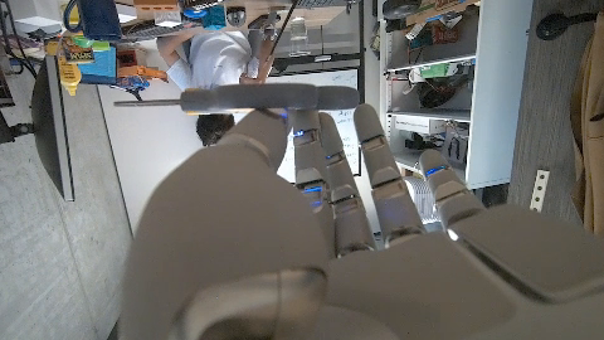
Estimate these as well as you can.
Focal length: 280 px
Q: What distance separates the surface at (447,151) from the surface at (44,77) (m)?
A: 2.03 metres
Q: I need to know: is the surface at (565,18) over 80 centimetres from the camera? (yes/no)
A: yes
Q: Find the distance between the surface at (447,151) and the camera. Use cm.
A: Estimated at 191 centimetres.
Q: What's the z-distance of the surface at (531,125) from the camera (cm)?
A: 134 centimetres.
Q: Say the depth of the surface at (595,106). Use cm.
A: Looks like 105 centimetres.
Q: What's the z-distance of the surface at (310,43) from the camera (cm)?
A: 222 centimetres, roughly.
